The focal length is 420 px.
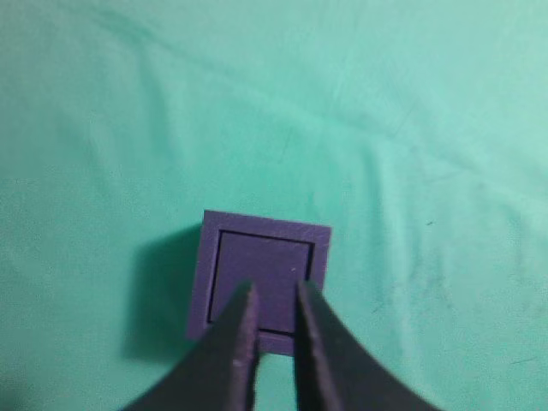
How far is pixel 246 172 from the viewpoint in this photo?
34.3 centimetres

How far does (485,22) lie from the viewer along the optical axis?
1.086ft

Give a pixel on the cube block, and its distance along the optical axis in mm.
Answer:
(261,256), 258 mm

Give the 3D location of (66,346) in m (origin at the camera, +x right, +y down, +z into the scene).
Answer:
(-0.171, 0.128, 0.347)

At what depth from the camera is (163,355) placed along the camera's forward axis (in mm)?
340

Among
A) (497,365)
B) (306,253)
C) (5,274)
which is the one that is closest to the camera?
(306,253)

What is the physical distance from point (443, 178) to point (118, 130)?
0.877 ft

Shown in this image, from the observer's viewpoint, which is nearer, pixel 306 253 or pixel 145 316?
pixel 306 253

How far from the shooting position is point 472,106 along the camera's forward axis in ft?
1.082

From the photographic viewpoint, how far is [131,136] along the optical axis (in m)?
0.353

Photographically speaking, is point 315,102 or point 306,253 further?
point 315,102

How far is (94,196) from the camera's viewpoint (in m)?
0.353

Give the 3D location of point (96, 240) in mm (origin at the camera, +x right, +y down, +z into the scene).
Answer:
(-149, 42, 350)

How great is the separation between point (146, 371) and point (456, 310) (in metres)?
0.248

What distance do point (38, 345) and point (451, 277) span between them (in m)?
0.336

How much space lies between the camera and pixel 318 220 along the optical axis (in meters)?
0.335

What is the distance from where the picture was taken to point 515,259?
321mm

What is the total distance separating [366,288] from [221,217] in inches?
5.47
